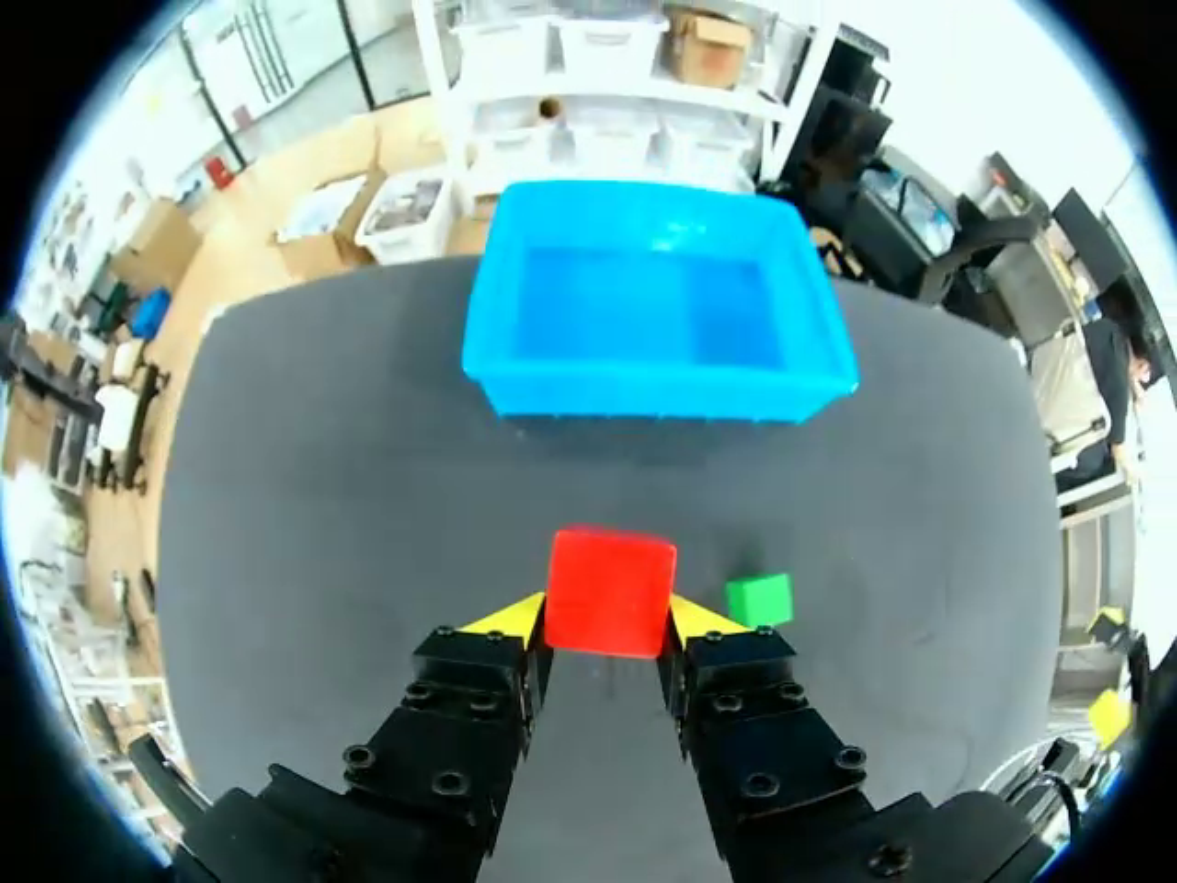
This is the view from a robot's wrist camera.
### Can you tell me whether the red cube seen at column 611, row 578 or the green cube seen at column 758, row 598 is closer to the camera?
the red cube

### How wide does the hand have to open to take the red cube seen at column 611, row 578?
about 3.2 centimetres

